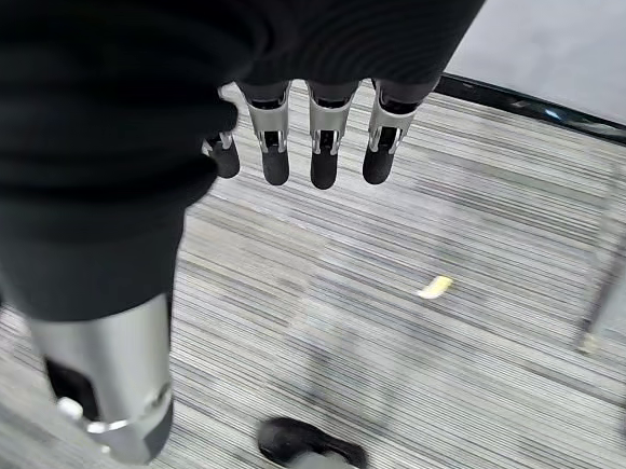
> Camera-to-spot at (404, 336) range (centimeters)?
~59.0 centimetres
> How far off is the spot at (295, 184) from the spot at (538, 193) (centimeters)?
~46.2 centimetres
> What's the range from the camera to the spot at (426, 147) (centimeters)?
~69.8 centimetres
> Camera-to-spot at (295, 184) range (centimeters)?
~70.0 centimetres
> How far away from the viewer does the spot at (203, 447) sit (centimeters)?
~56.1 centimetres
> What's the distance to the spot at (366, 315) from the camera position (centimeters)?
~60.7 centimetres
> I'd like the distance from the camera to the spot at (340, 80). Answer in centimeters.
~10.1 centimetres
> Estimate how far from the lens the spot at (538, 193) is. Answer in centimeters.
~65.0 centimetres
